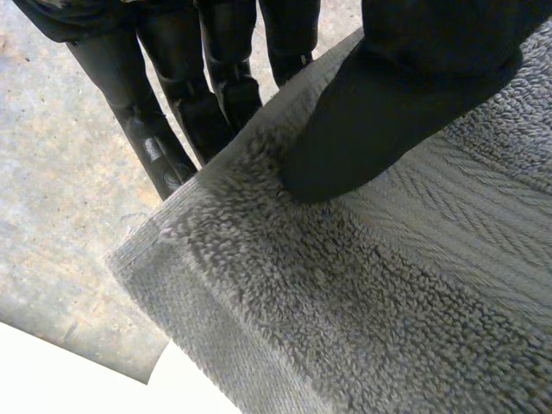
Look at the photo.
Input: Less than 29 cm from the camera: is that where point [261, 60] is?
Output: No
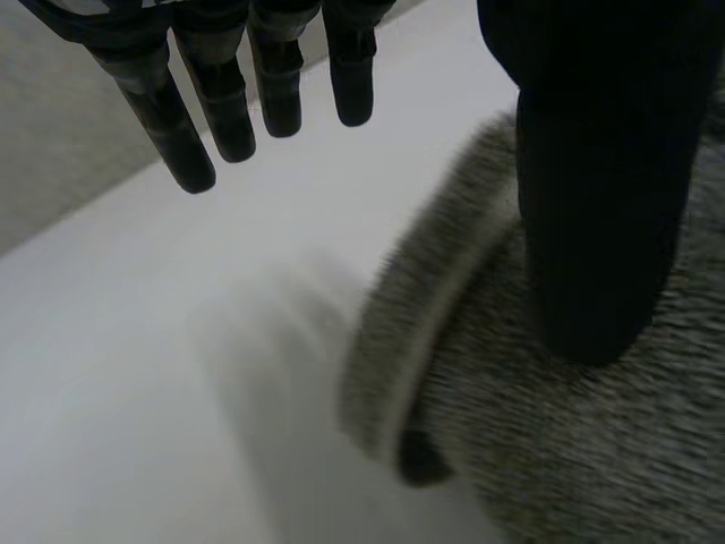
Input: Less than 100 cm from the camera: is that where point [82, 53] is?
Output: Yes
